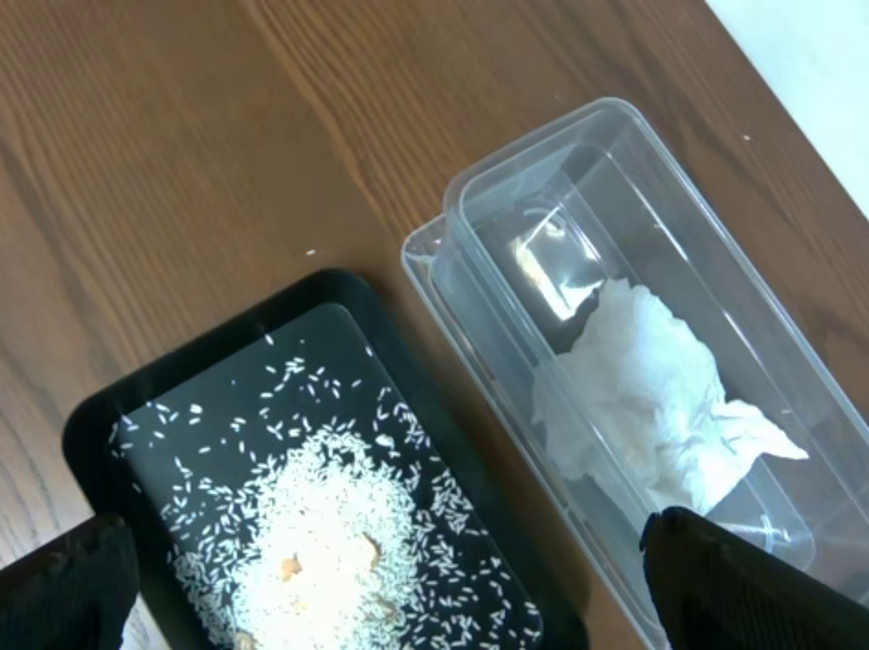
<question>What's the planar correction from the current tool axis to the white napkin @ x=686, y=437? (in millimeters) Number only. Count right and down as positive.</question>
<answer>[185, 148]</answer>
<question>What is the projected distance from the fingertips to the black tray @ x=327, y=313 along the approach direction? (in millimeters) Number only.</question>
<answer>278</answer>
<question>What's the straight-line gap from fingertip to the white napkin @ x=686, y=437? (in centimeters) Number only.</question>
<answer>33.0</answer>
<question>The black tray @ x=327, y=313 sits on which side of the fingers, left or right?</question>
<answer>left</answer>
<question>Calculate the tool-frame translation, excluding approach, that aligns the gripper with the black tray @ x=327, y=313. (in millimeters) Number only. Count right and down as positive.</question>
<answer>[-37, 85]</answer>
